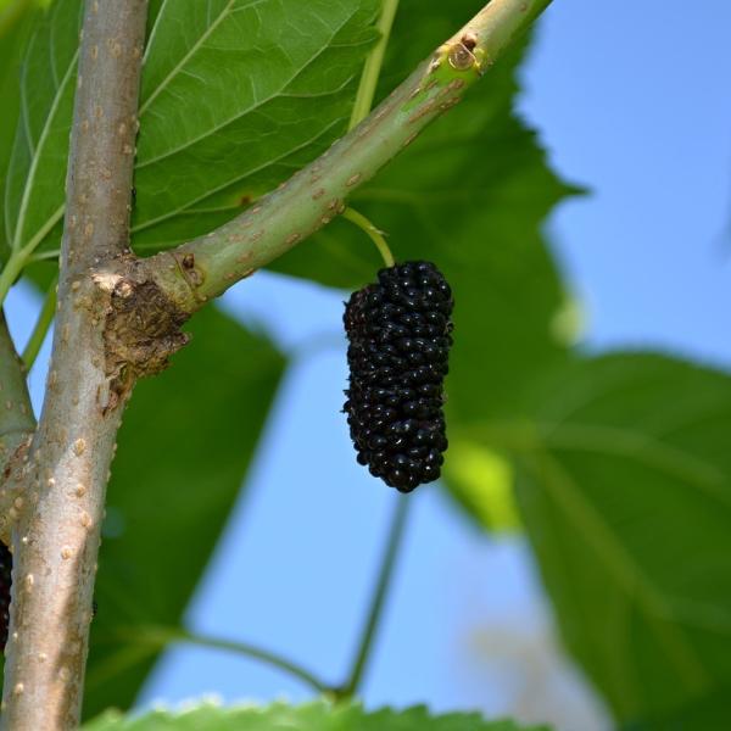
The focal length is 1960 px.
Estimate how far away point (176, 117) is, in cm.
22.5
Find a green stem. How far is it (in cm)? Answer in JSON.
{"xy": [379, 597], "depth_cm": 29.9}
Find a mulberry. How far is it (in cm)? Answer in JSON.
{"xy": [400, 372], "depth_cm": 21.4}
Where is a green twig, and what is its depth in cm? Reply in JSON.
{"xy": [224, 645], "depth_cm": 28.0}
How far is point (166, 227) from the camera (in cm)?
23.5
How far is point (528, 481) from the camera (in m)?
0.390
